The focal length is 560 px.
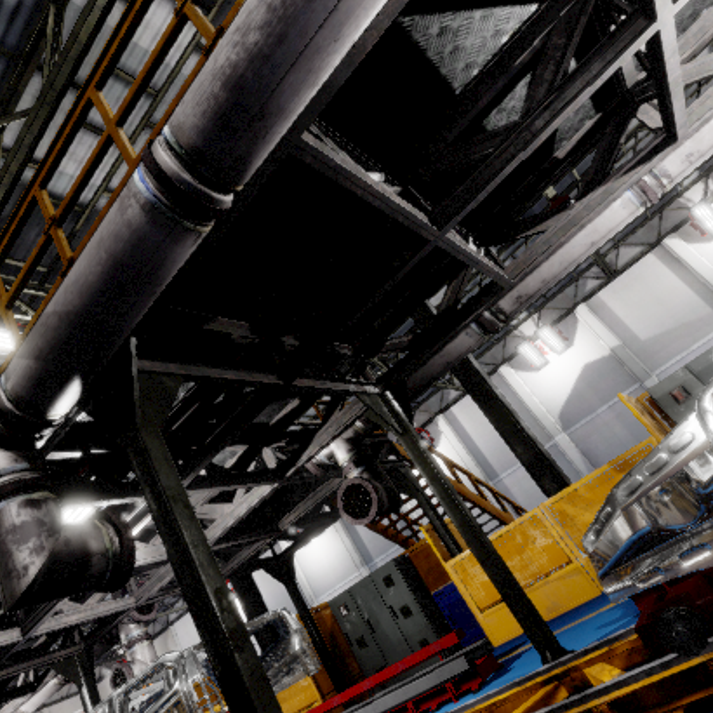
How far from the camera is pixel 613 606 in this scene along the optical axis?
731 cm

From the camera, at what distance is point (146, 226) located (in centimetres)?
285

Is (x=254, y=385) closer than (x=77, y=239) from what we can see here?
Yes

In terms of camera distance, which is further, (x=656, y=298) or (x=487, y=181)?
(x=656, y=298)

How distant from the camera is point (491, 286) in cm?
657

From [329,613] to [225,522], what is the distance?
6.15 meters

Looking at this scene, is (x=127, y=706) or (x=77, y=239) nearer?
(x=127, y=706)

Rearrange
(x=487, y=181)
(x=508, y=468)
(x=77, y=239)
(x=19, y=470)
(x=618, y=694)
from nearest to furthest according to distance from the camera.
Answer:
1. (x=618, y=694)
2. (x=19, y=470)
3. (x=487, y=181)
4. (x=77, y=239)
5. (x=508, y=468)

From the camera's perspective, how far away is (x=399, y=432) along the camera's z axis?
266 inches

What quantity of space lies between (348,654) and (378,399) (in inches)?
337

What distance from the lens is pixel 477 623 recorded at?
1034cm

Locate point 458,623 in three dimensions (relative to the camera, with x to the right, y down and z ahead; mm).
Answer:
(1832, 5000, 10514)

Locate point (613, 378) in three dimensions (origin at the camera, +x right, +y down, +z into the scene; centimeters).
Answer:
(1030, 96, 2431)

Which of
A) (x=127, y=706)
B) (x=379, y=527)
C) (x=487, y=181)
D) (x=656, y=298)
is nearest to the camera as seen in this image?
(x=487, y=181)

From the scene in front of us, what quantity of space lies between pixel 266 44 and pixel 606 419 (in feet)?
80.3

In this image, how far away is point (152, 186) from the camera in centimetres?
281

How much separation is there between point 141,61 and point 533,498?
22965 mm

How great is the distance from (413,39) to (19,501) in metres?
4.16

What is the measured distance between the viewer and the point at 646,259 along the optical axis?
24.2 meters

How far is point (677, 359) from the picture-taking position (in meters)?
23.3

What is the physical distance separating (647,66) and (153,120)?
22.9ft

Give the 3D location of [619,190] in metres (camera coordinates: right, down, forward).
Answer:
(2.57, -1.64, 5.99)

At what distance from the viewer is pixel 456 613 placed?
10557 mm
